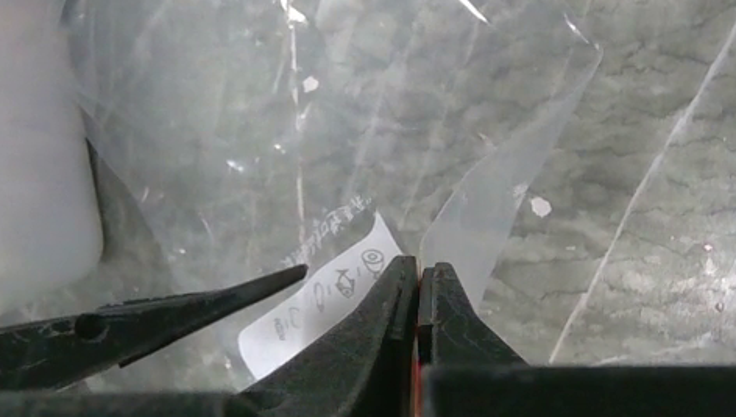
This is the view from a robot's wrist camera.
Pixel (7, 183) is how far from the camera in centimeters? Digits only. 37.0
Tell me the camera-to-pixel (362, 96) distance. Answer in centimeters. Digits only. 26.5
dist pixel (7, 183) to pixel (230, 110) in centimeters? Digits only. 13.4
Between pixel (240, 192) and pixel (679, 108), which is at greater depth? pixel (240, 192)
